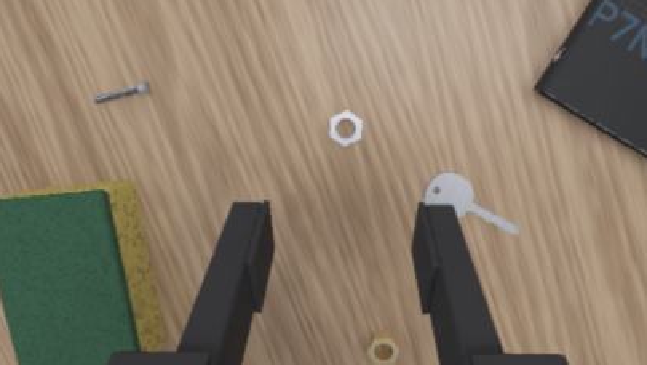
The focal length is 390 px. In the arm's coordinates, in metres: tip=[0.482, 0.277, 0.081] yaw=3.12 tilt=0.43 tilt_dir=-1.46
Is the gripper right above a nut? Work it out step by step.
Nut: at (342, 138)
Where the gripper would land: (353, 179)
Error right in the image: about -0.006 m
Error up in the image: about 0.024 m
Image right, in the arm's axes = (cos(yaw), sin(yaw)) = (cos(3.12), sin(3.12)) = (-1.000, 0.022)
Image up, in the arm's axes = (-sin(yaw), cos(yaw)) = (-0.022, -1.000)
Move = error right * image right + error up * image up = -0.006 * (-1.000, 0.022) + 0.024 * (-0.022, -1.000) = (0.005, -0.024) m
New position = tip + move = (0.482, 0.277) + (0.005, -0.024) = (0.487, 0.253) m
Length of the move = sqrt(0.005^2 + (-0.024)^2) = 0.025 m
Lined up (within 0.02 m)? 0.025 >= 0.02, so no
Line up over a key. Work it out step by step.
Key: at (460, 197)
Where the gripper would land: (353, 179)
Error right in the image: about 0.058 m
Error up in the image: about -0.008 m
Image right, in the arm's axes = (cos(yaw), sin(yaw)) = (cos(3.12), sin(3.12)) = (-1.000, 0.022)
Image up, in the arm's axes = (-sin(yaw), cos(yaw)) = (-0.022, -1.000)
Move = error right * image right + error up * image up = 0.058 * (-1.000, 0.022) + (-0.008) * (-0.022, -1.000) = (-0.058, 0.009) m
New position = tip + move = (0.482, 0.277) + (-0.058, 0.009) = (0.424, 0.286) m
Length of the move = sqrt((-0.058)^2 + 0.009^2) = 0.059 m
Lined up before moving (within 0.02 m)? 0.059 >= 0.02, so no
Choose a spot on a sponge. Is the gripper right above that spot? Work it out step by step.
Sponge: at (72, 277)
Where the gripper would land: (353, 179)
Error right in the image: about -0.141 m
Error up in the image: about -0.049 m
Image right, in the arm's axes = (cos(yaw), sin(yaw)) = (cos(3.12), sin(3.12)) = (-1.000, 0.022)
Image up, in the arm's axes = (-sin(yaw), cos(yaw)) = (-0.022, -1.000)
Move = error right * image right + error up * image up = -0.141 * (-1.000, 0.022) + (-0.049) * (-0.022, -1.000) = (0.142, 0.046) m
New position = tip + move = (0.482, 0.277) + (0.142, 0.046) = (0.624, 0.323) m
Length of the move = sqrt(0.142^2 + 0.046^2) = 0.149 m
Lined up (within 0.02 m)? 0.149 >= 0.02, so no
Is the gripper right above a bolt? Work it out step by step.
Bolt: at (123, 93)
Where the gripper would land: (353, 179)
Error right in the image: about -0.122 m
Error up in the image: about 0.044 m
Image right, in the arm's axes = (cos(yaw), sin(yaw)) = (cos(3.12), sin(3.12)) = (-1.000, 0.022)
Image up, in the arm's axes = (-sin(yaw), cos(yaw)) = (-0.022, -1.000)
Move = error right * image right + error up * image up = -0.122 * (-1.000, 0.022) + 0.044 * (-0.022, -1.000) = (0.121, -0.047) m
New position = tip + move = (0.482, 0.277) + (0.121, -0.047) = (0.603, 0.230) m
Length of the move = sqrt(0.121^2 + (-0.047)^2) = 0.130 m
Lined up (within 0.02 m)? 0.130 >= 0.02, so no
